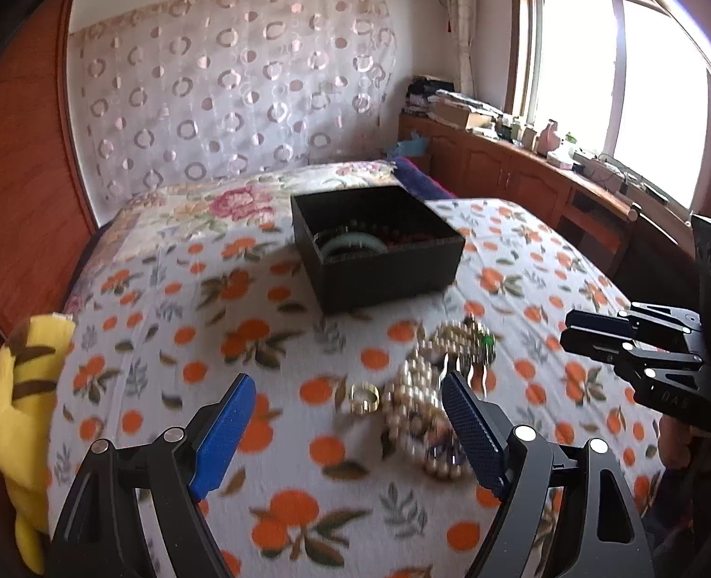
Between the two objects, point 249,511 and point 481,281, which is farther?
point 481,281

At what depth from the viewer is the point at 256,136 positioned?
5.626 feet

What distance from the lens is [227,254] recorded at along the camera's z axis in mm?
294

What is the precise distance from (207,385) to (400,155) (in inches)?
73.65

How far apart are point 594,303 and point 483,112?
1.671 meters

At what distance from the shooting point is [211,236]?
1.061 feet

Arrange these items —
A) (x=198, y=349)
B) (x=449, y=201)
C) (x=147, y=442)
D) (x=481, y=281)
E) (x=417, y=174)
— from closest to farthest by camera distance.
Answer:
(x=147, y=442), (x=198, y=349), (x=481, y=281), (x=449, y=201), (x=417, y=174)

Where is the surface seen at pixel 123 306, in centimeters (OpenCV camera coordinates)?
(-24.2, 1.5, 22.6)

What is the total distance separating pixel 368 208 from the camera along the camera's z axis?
0.312 m

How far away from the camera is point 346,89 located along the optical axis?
1.700 meters

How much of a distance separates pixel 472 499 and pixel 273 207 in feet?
3.349

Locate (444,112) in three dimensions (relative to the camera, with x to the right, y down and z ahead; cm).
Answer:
(59.7, -118.5, 158.0)

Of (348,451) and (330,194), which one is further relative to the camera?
(330,194)

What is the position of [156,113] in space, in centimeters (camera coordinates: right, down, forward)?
(-129.7, -117.9, 127.1)

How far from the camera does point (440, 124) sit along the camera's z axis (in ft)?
5.366

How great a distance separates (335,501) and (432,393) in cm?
8.7

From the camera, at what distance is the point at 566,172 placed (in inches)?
40.54

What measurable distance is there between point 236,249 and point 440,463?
286mm

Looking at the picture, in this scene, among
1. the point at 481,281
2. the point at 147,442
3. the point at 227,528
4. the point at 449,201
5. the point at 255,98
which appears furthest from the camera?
the point at 255,98

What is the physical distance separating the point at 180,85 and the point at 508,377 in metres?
2.142

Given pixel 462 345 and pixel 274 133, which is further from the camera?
pixel 274 133

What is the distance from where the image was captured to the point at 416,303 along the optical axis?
0.817ft

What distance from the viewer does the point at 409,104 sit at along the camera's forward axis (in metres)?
1.895
